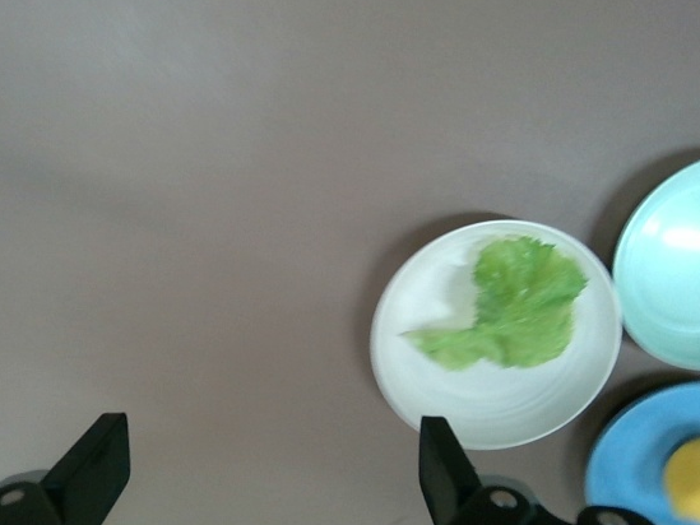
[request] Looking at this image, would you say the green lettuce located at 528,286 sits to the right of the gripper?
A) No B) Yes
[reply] B)
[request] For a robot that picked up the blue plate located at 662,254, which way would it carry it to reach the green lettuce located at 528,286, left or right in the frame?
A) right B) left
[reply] B)
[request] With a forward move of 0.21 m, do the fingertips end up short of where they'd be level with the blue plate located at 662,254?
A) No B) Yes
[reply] B)
